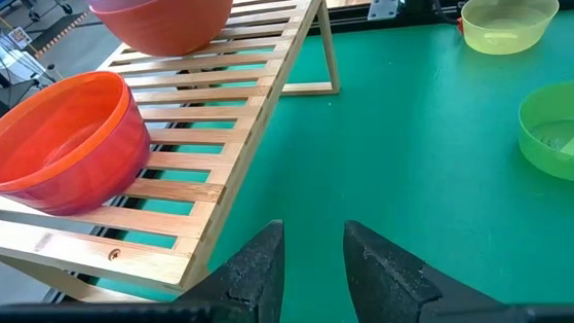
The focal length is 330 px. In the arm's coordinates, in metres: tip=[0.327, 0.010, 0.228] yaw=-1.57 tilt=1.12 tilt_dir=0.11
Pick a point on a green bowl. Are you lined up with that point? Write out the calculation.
Green bowl: at (565, 110)
Where the gripper would land if lowered vertically: below the image
Error right in the image ≈ 0.275 m
Error up in the image ≈ 0.255 m
Image right, in the arm's axes = (cos(yaw), sin(yaw)) = (cos(-1.57), sin(-1.57)) = (0.001, -1.000)
Image up, in the arm's axes = (-sin(yaw), cos(yaw)) = (1.000, 0.001)
Move = error right × image right + error up × image up = 0.275 × (0.001, -1.000) + 0.255 × (1.000, 0.001) = (0.255, -0.275) m
Goal = tip + move = (0.327, 0.010) + (0.255, -0.275) = (0.582, -0.265) m
Length of the move = √(0.255² + (-0.275)²) = 0.375 m
Lined up (within 0.02 m)? 0.375 ≥ 0.02, so no
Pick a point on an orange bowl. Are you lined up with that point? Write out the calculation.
Orange bowl: at (168, 27)
Where the gripper would land if lowered vertically: below the image
Error right in the image ≈ -0.121 m
Error up in the image ≈ 0.249 m
Image right, in the arm's axes = (cos(yaw), sin(yaw)) = (cos(-1.57), sin(-1.57)) = (0.001, -1.000)
Image up, in the arm's axes = (-sin(yaw), cos(yaw)) = (1.000, 0.001)
Move = error right × image right + error up × image up = -0.121 × (0.001, -1.000) + 0.249 × (1.000, 0.001) = (0.249, 0.121) m
Goal = tip + move = (0.327, 0.010) + (0.249, 0.121) = (0.576, 0.131) m
Length of the move = √(0.249² + 0.121²) = 0.277 m
Lined up (within 0.02 m)? 0.277 ≥ 0.02, so no
